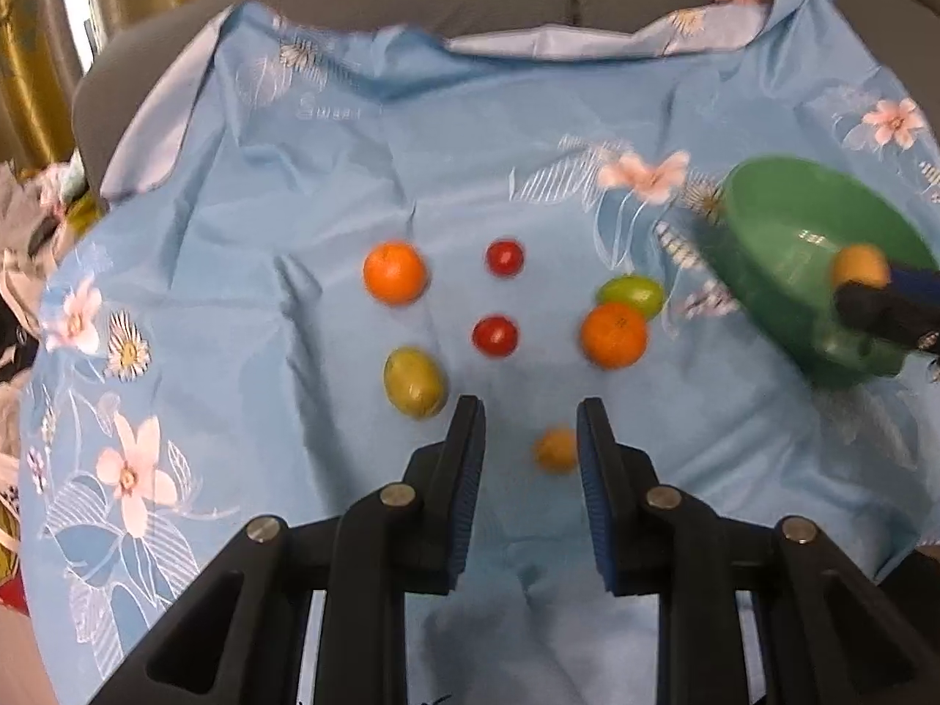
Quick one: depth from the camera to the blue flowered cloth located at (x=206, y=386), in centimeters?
24.6 centimeters
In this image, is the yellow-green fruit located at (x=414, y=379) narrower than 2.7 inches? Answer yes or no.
Yes
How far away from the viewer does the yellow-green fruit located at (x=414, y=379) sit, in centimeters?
24.1 centimeters
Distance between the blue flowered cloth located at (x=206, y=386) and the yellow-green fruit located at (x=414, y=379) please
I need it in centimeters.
16.2 centimeters
